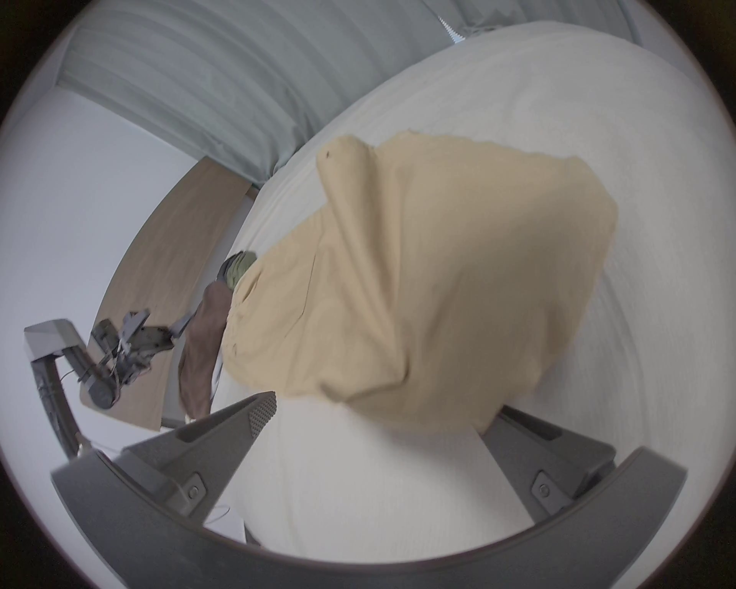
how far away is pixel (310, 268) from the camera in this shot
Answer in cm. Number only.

21.5

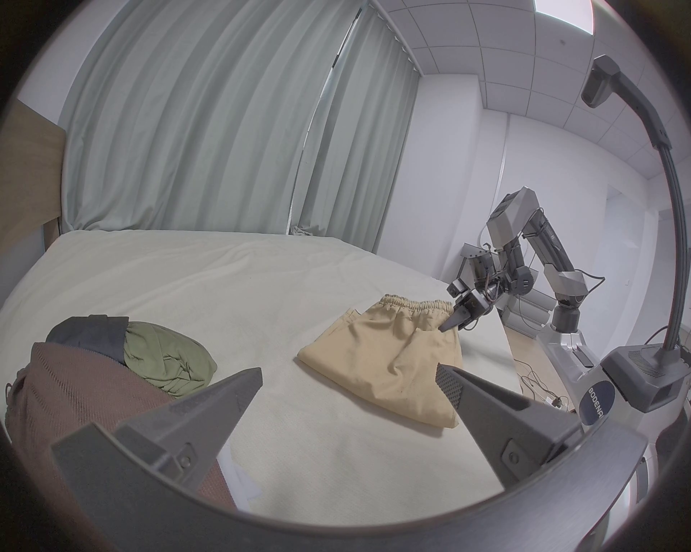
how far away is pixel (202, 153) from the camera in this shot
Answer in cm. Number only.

72.4

